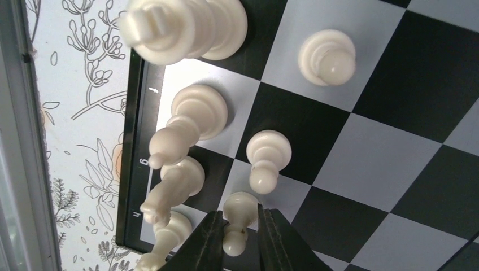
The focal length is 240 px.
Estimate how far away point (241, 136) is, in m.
0.090
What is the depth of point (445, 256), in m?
0.096
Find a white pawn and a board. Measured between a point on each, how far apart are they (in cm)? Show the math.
White pawn: at (239, 205), depth ≈ 9.5 cm
Board: at (384, 141), depth ≈ 8.2 cm
Offset in the image plane ≈ 5.5 cm
Depth offset = 9.5 - 8.2 = 1.3 cm
Distance = √(offset in the image plane² + depth offset²) = √(5.5² + 1.3²) = 5.7 cm
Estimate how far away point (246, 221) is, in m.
0.094
